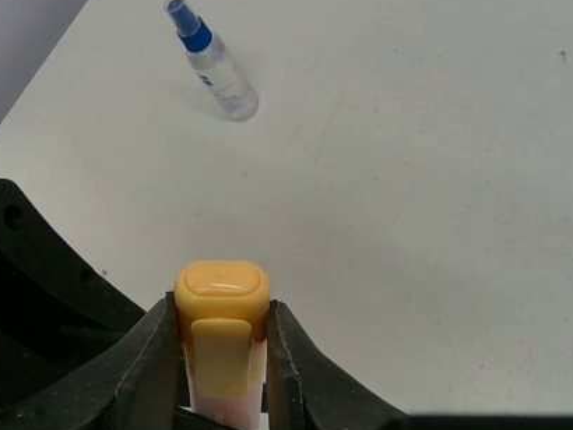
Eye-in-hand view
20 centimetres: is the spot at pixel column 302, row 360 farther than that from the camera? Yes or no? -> no
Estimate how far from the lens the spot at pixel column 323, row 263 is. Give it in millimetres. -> 420 millimetres from the camera.
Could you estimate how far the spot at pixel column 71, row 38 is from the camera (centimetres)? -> I'd say 62.4 centimetres.
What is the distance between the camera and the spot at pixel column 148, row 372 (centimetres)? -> The camera is 9.3 centimetres from the spot at pixel column 148, row 372.
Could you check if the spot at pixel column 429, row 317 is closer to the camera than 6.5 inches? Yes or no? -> no
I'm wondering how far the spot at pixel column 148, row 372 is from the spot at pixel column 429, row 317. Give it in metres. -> Around 0.315 metres, point to point.
